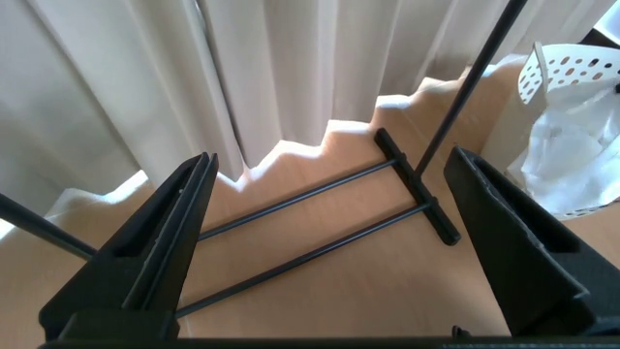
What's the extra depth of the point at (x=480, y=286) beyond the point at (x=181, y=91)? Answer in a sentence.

The point at (x=480, y=286) sits deeper in the scene than the point at (x=181, y=91), by 10.8 cm.

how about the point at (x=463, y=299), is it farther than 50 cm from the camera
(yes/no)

yes

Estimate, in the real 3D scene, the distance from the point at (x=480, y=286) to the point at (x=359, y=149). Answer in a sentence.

Taking depth into account, the point at (x=480, y=286) and the point at (x=359, y=149) are 50.9 cm apart.

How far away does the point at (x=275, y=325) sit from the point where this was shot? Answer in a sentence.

From where the picture was taken, the point at (x=275, y=325) is about 75.5 cm away.

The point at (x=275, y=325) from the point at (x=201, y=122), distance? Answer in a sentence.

The distance from the point at (x=275, y=325) to the point at (x=201, y=122) is 52.1 cm.

